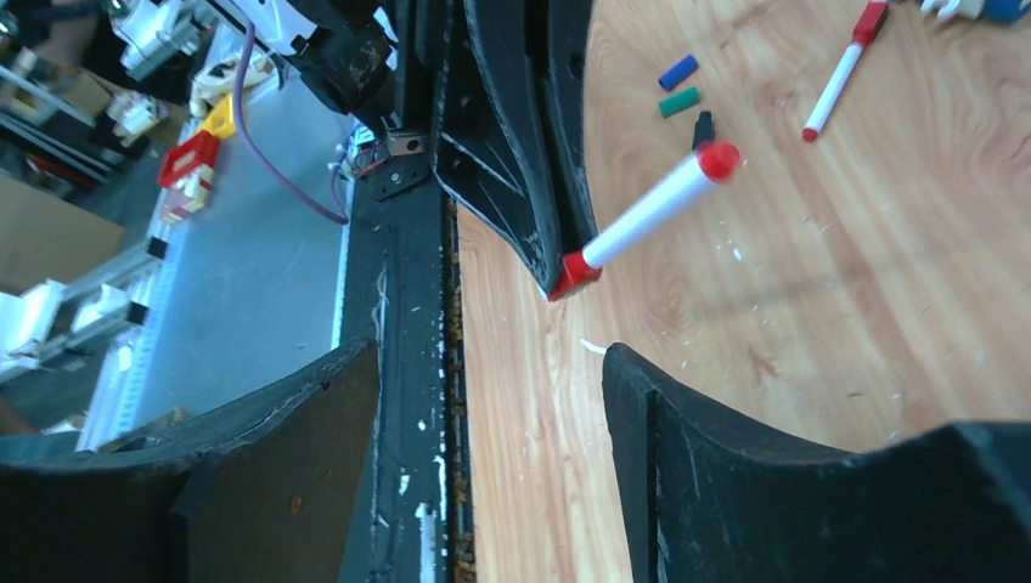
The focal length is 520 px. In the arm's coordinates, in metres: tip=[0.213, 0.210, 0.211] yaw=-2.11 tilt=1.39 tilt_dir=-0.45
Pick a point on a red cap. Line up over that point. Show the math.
Red cap: pixel (717, 154)
Going straight down, the gripper lands at: (659, 462)
Error right in the picture ~ 0.070 m
Error up in the picture ~ 0.030 m
Picture right, in the arm's axes = (cos(yaw), sin(yaw)) = (cos(-2.11), sin(-2.11)) = (-0.513, -0.858)
Picture up, in the arm's axes = (-sin(yaw), cos(yaw)) = (0.858, -0.513)
Move = error right * picture right + error up * picture up = 0.070 * (-0.513, -0.858) + 0.030 * (0.858, -0.513) = (-0.010, -0.075) m
Target = tip + move = (0.213, 0.210) + (-0.010, -0.075) = (0.203, 0.135) m
Distance to move = sqrt((-0.010)**2 + (-0.075)**2) = 0.076 m
Lined up before the move (within 0.02 m)? 0.076 >= 0.02, so no
